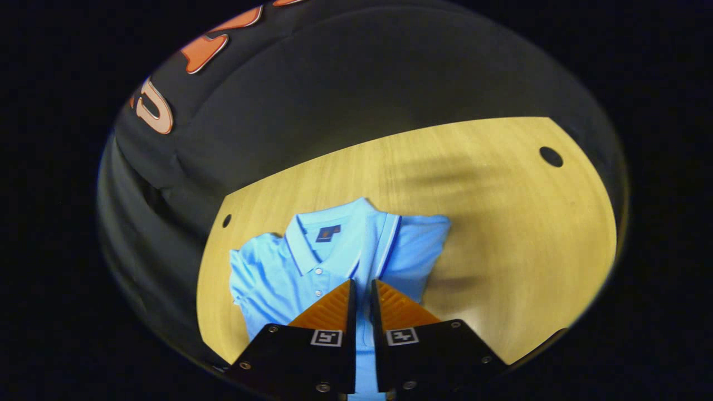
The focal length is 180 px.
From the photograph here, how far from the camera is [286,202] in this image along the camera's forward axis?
1.180ft

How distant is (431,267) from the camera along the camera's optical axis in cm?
17.2

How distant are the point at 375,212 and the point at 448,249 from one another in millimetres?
110

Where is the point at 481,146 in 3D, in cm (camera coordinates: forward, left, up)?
(23.5, -21.3, 11.6)

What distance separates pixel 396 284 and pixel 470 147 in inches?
10.57

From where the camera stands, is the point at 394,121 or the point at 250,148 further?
the point at 250,148

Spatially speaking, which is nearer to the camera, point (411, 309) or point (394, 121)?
point (411, 309)

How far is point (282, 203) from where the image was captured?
1.200ft

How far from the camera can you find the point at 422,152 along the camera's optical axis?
11.15 inches

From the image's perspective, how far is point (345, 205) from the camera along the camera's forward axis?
10.74 inches

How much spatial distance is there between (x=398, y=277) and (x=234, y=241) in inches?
16.12

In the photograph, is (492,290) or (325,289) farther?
(325,289)

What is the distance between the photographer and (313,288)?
8.46 inches

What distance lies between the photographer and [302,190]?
1.175 feet

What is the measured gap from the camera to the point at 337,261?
22.1 cm

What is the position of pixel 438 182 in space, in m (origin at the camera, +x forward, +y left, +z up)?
(0.238, -0.117, 0.037)

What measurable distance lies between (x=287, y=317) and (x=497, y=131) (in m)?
0.52

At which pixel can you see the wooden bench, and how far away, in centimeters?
[501,223], 16.4 centimeters
